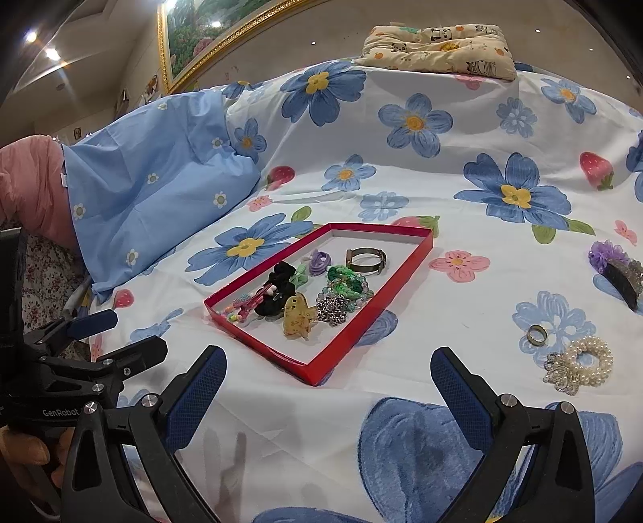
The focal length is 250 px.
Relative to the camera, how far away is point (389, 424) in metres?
0.126

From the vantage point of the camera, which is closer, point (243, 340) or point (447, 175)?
point (243, 340)

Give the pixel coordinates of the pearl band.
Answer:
[589, 362]

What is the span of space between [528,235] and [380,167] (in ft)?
1.308

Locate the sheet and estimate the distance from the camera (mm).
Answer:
[281,435], 133 mm

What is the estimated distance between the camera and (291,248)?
42.2 cm

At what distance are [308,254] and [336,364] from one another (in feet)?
0.809

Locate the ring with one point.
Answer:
[537,334]

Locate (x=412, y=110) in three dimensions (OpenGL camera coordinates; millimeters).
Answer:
(209, 406, -480)

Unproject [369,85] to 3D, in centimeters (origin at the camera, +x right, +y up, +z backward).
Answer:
(10.9, 48.4, -48.7)

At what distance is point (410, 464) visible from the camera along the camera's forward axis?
106 millimetres

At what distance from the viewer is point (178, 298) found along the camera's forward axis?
1.210 feet

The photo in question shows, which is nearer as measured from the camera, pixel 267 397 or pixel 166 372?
pixel 267 397

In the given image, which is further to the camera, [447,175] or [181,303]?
[447,175]

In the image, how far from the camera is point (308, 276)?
1.193 feet

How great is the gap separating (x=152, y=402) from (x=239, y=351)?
156 mm

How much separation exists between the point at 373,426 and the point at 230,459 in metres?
0.098

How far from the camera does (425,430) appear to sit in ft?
0.373

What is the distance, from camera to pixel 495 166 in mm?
439

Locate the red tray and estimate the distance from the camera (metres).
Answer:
(322, 372), 0.194 metres

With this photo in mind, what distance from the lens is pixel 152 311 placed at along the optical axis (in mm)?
351
